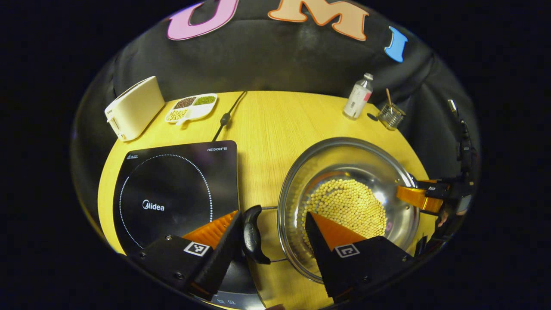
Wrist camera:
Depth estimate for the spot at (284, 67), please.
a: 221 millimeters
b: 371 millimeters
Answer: b
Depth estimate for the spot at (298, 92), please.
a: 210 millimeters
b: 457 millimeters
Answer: b
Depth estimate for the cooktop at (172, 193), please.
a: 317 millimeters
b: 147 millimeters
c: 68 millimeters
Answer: b
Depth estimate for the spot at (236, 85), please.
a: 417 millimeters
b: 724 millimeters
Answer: a
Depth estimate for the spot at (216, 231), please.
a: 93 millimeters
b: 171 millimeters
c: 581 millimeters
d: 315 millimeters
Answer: a
